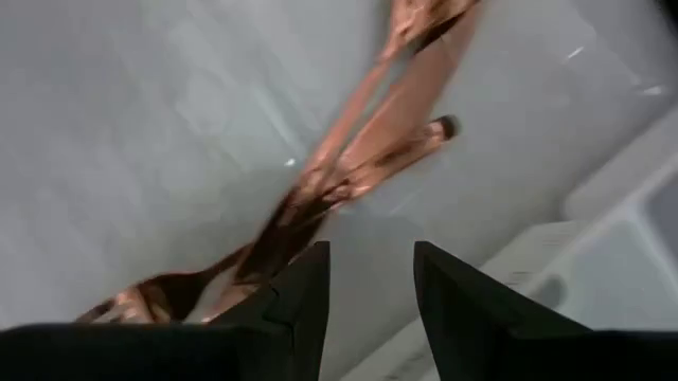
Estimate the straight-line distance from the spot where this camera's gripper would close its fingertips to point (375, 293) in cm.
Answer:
4.9

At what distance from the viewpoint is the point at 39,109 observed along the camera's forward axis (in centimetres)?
13.1

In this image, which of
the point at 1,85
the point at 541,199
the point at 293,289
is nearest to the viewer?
the point at 293,289

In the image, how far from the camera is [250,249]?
0.468ft

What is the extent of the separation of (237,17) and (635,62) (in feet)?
0.646

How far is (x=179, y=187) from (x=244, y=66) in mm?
58

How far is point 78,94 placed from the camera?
133 millimetres

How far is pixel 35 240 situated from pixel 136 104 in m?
0.065

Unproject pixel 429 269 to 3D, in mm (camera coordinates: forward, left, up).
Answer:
(89, -23, -20)

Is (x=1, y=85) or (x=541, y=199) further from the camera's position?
(x=541, y=199)

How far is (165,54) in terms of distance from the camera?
0.139 metres

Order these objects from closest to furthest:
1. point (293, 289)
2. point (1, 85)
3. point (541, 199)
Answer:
point (293, 289), point (1, 85), point (541, 199)

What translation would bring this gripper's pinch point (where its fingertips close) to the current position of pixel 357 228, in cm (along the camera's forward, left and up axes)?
(4.1, 0.3, 0.3)

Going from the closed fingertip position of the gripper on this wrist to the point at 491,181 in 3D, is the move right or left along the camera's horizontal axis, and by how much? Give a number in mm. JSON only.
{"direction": "right", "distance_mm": 61}

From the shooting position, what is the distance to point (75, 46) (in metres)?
0.134

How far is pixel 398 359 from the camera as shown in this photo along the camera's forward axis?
0.463 feet

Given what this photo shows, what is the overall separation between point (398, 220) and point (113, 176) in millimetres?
119

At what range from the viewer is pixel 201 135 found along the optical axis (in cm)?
14.1

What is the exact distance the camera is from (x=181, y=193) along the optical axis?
0.139 metres

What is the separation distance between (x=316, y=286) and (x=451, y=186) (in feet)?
0.335

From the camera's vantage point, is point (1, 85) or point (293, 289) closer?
point (293, 289)

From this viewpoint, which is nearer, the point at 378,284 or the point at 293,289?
the point at 293,289

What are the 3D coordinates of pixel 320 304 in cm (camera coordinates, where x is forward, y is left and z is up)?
(8.2, 0.5, -2.7)

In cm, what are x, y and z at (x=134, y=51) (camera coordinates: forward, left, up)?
(13.7, 8.3, 5.7)

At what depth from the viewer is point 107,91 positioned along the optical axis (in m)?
0.135

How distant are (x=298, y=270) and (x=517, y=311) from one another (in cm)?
4.6

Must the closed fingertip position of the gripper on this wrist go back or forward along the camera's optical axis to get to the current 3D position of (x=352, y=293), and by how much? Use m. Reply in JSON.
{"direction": "forward", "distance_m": 0.040}
